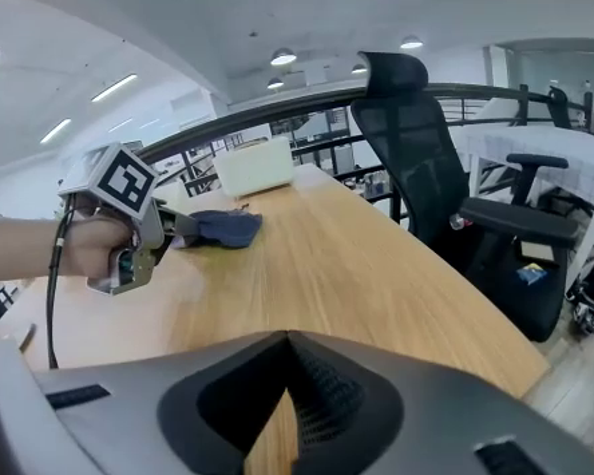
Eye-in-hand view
Find a blue cloth. Give the pixel, then the depth in inches. Write "none" for anything that's not in the picture.
=> 218,226, 13.6 inches
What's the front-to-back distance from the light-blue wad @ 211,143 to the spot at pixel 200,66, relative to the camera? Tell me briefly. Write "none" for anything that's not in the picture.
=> none
How far away does the spot at pixel 438,193 sit from the point where this was shot? Tell me briefly.
=> About 24.9 inches.
